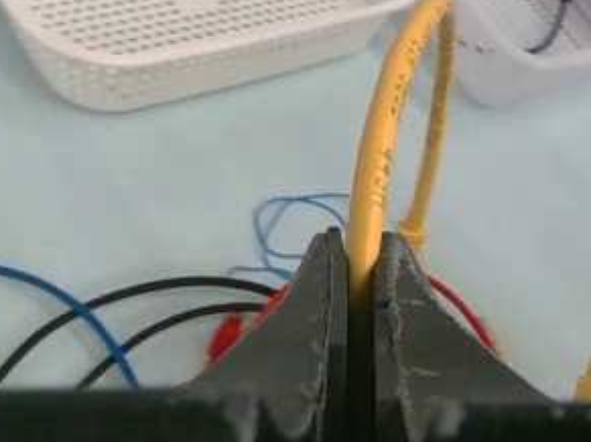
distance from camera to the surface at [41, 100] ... 24.0 inches
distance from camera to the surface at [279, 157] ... 25.1 inches
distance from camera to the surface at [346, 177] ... 25.3 inches
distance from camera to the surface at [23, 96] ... 23.9 inches
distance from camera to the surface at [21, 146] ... 23.0 inches
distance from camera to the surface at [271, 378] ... 3.3 inches
